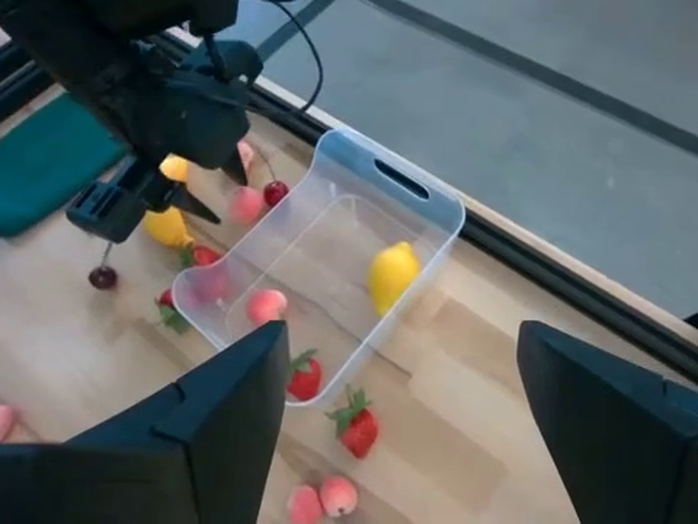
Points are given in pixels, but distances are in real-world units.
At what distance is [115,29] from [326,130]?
0.223m

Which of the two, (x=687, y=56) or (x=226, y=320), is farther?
(x=687, y=56)

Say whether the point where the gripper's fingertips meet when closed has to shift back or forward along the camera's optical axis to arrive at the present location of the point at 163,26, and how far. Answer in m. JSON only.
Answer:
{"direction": "forward", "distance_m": 0.167}

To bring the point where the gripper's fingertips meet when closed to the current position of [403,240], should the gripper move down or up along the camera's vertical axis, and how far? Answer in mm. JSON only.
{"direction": "up", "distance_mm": 38}

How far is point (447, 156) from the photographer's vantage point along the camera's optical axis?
1408mm

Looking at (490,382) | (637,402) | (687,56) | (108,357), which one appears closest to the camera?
(637,402)

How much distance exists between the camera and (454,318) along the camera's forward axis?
0.396m

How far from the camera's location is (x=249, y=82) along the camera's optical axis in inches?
14.57

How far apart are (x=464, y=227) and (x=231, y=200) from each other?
22.2 centimetres

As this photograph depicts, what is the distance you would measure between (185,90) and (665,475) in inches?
12.42

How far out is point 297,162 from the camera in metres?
0.475

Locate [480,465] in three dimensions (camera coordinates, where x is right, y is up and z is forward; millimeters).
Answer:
(98, -151, 346)

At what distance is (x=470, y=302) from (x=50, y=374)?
1.178ft

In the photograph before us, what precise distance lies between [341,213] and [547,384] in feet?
1.189

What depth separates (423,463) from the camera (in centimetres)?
35.1

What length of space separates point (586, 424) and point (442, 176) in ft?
4.411

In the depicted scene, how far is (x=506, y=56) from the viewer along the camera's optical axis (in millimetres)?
1575

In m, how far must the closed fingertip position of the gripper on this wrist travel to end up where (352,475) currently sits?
0.281

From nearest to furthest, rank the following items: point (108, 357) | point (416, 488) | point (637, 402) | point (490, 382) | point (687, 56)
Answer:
point (637, 402), point (416, 488), point (490, 382), point (108, 357), point (687, 56)

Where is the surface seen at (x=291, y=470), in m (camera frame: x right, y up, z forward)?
(-0.043, -0.157, 0.357)

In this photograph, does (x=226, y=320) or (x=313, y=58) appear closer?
(x=226, y=320)

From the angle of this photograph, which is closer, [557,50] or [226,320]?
[226,320]

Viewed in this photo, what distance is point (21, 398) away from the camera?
1.313 feet

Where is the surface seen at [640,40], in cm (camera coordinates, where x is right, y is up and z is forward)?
(100.3, 76.3, 156.1)

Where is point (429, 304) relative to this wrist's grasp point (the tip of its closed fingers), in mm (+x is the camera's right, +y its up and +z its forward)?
(53, -18, 294)

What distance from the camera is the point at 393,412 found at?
0.368 metres

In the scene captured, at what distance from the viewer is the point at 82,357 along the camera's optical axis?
41.1cm
